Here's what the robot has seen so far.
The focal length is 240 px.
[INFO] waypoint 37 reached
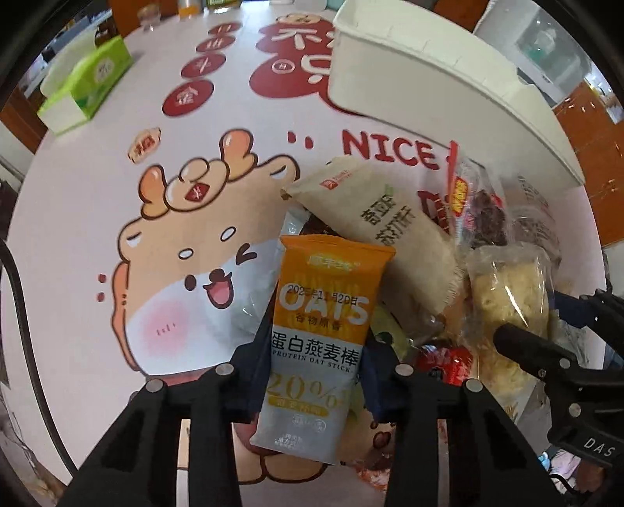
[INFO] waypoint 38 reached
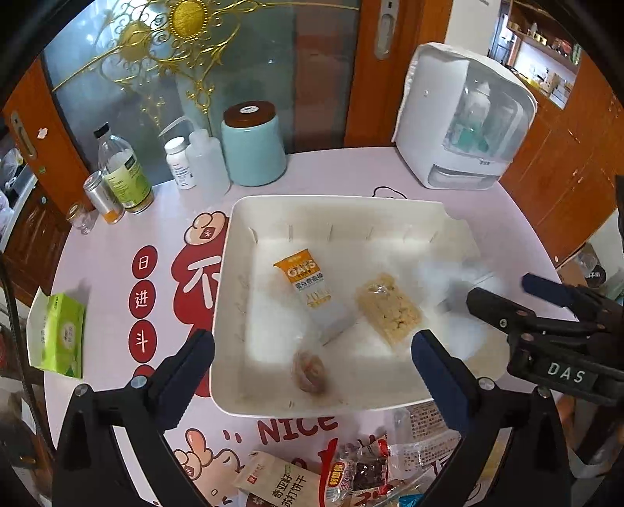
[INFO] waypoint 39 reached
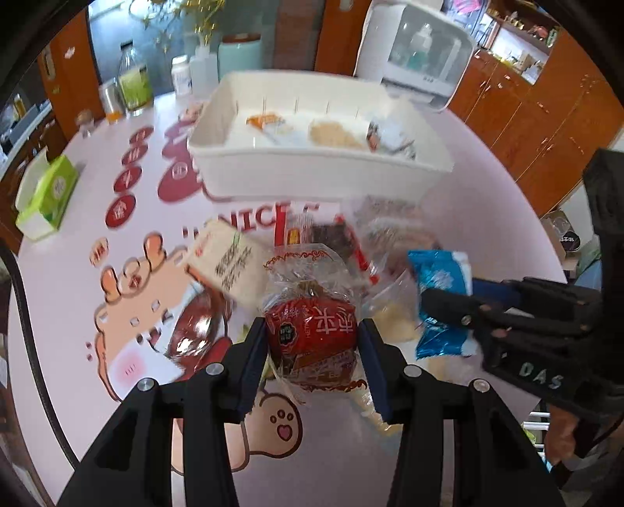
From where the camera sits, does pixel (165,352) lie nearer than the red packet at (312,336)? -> no
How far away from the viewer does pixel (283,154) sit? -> Pixel (283,154) is at a depth of 21.3 cm.
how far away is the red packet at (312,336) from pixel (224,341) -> A straight line from pixel (224,341) to the red packet at (312,336) would be 13.2 cm long.
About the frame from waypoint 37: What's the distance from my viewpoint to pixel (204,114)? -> Seen from the camera, pixel (204,114) lies at a depth of 16.6 cm.
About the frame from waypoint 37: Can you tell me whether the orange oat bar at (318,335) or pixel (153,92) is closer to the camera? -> Between the orange oat bar at (318,335) and pixel (153,92), the one more in the foreground is the orange oat bar at (318,335).
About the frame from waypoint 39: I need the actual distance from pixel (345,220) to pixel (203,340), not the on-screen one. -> A straight line from pixel (345,220) to pixel (203,340) would be 19.1 cm long.
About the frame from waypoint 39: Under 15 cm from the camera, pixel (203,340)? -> no
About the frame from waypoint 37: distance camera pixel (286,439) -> The camera is separated from pixel (286,439) by 8.6 cm.
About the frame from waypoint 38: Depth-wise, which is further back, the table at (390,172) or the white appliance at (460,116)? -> Between the table at (390,172) and the white appliance at (460,116), the one lying at greater depth is the table.
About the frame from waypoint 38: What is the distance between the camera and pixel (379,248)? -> From the lens, pixel (379,248) is about 34.8 cm away.
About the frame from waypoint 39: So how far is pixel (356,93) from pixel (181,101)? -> The vector from pixel (356,93) to pixel (181,101) has a length of 37.7 cm.
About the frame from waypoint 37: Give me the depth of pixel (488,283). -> The estimated depth of pixel (488,283) from the camera is 11.1 cm.
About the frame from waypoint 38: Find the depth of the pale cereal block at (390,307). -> The distance between the lens and the pale cereal block at (390,307) is 27.4 cm.
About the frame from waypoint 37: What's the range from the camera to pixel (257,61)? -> Pixel (257,61) appears at a camera distance of 18.9 cm.
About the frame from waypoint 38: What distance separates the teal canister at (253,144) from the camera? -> The teal canister at (253,144) has a depth from the camera of 33.2 cm.
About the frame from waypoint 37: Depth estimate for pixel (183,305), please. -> The distance from the camera to pixel (183,305) comes out to 13.4 cm.
